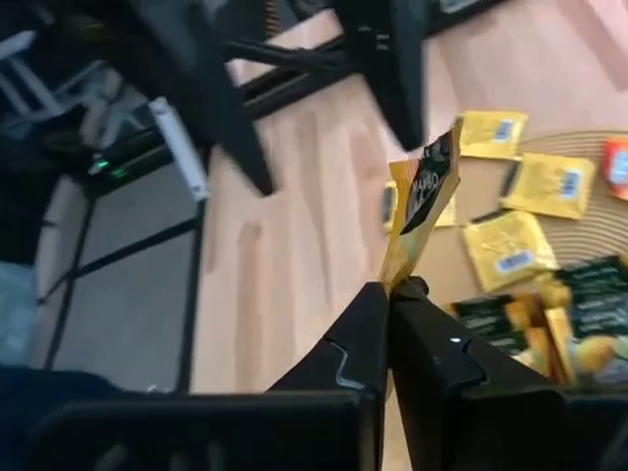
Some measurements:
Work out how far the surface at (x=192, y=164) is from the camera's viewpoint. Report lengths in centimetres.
~64 cm
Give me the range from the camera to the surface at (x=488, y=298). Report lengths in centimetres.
~29 cm
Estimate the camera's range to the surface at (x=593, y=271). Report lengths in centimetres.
~26 cm
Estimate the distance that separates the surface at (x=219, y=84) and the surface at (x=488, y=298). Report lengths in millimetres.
~245 mm
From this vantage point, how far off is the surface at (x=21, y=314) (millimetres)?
~2201 mm
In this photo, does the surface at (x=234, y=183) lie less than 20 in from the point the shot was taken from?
No
